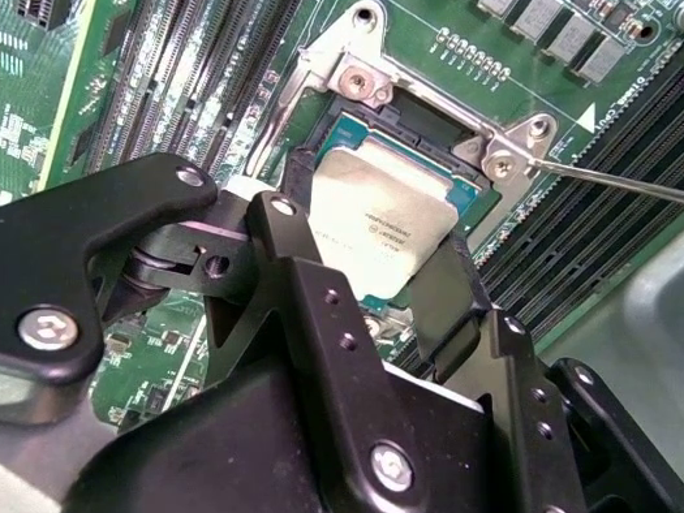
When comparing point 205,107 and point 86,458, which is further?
point 205,107

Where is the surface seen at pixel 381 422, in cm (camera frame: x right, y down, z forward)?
(0.5, 2.2, 6.8)

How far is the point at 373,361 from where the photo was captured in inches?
3.08

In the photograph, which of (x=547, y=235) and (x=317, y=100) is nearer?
(x=317, y=100)

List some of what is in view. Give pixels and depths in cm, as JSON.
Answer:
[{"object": "cpu", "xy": [379, 218], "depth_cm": 14.6}]

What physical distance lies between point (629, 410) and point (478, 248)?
67 mm

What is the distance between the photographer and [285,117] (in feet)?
0.451

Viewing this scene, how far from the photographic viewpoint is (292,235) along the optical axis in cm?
10.2

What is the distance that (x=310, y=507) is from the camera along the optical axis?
0.060m

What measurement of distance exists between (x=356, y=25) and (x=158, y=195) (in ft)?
0.217

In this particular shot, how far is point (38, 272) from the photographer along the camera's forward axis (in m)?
0.067

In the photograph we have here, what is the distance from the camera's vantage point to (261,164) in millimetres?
145

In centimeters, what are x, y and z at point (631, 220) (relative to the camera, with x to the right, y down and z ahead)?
(8.7, -1.1, 15.7)

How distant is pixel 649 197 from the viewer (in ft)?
0.497

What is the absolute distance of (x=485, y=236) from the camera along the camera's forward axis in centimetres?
16.1

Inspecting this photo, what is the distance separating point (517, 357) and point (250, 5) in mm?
100

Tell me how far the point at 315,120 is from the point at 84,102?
5.6 centimetres

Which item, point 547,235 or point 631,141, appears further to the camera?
point 547,235
